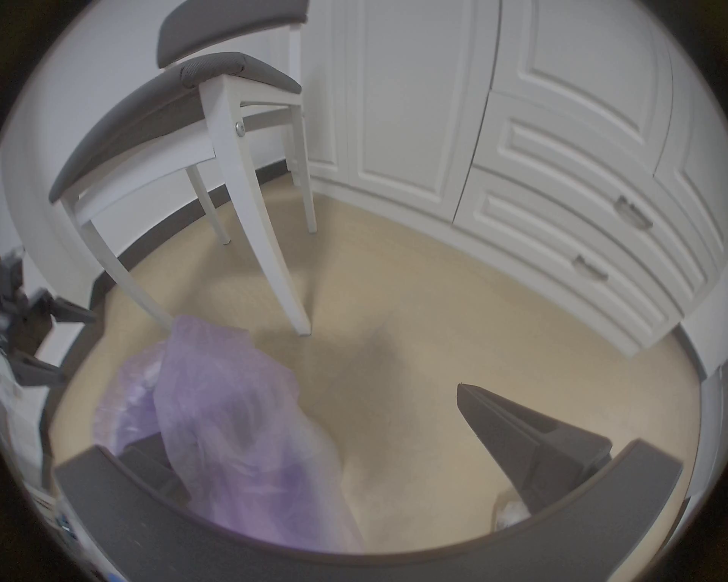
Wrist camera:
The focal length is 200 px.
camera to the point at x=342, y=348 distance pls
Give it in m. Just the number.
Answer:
0.391
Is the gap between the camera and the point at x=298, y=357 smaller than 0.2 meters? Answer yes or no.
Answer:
no
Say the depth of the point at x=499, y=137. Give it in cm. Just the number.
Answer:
30.5
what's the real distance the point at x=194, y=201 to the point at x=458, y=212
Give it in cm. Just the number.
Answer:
110.5
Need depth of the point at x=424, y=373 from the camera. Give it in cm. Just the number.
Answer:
35.7
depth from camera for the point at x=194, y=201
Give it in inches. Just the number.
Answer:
27.5
